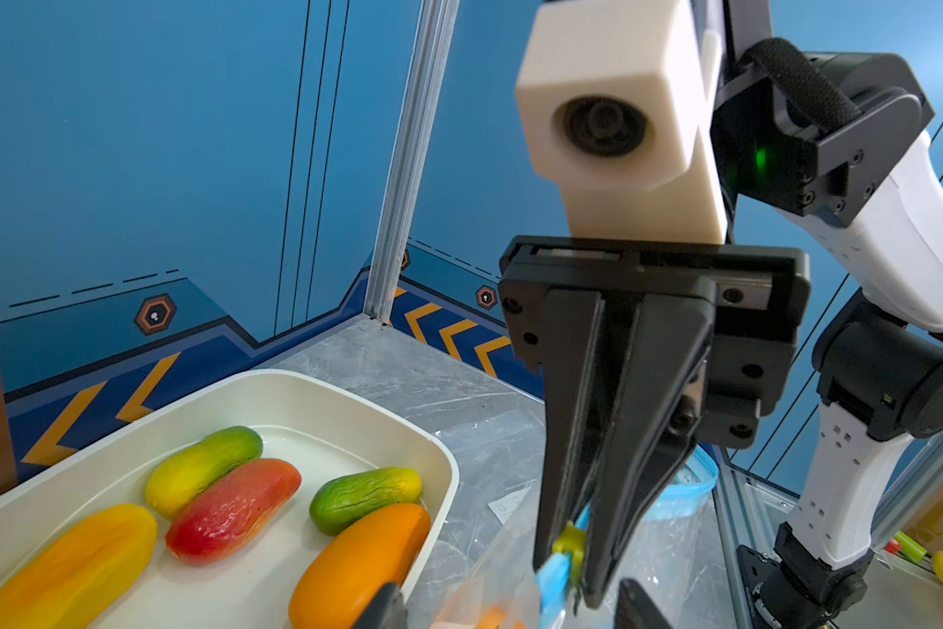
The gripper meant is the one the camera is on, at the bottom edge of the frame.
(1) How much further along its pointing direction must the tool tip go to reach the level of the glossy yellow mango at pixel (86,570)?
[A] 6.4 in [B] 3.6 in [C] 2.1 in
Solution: A
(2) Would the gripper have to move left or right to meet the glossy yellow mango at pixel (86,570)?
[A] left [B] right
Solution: A
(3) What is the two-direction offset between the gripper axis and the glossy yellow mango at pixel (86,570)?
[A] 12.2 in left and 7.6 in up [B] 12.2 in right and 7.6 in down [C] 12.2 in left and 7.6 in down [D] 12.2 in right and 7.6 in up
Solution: C
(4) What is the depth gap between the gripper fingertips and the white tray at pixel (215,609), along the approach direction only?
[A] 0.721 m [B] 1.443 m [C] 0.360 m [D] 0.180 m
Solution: D
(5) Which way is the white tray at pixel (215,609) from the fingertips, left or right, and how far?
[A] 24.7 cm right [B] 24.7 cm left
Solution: B
